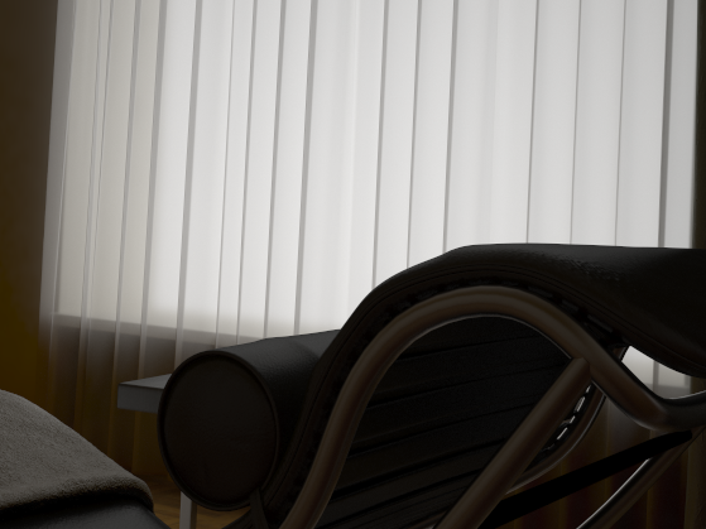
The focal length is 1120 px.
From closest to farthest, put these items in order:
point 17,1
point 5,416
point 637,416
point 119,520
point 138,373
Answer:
1. point 637,416
2. point 119,520
3. point 5,416
4. point 138,373
5. point 17,1

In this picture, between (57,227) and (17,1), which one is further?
(17,1)

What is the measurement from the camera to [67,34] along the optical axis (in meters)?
3.60

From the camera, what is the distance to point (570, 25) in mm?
2680

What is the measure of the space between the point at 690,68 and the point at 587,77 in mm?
236

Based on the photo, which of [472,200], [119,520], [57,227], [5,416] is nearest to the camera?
[119,520]

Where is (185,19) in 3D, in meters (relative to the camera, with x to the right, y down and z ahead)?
(-0.51, -0.74, 3.33)

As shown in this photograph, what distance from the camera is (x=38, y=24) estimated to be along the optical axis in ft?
12.4

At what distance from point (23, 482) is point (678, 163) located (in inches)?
63.5

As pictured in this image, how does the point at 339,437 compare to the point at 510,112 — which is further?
the point at 510,112

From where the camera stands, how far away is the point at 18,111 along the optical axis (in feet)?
12.6

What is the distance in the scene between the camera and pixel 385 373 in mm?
875

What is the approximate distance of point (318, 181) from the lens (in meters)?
3.04

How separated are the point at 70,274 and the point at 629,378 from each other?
3050mm

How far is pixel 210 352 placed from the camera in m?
0.92

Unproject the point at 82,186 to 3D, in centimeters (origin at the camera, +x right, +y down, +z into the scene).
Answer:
(-87, -25, 357)

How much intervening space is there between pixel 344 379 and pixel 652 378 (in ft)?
6.17

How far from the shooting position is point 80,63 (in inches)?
140

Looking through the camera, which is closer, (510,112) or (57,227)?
(510,112)

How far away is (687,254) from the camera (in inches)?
40.2

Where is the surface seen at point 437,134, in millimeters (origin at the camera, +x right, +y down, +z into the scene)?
(218, -336, 2872)

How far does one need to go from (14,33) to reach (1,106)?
26 centimetres

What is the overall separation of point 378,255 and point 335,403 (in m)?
2.10
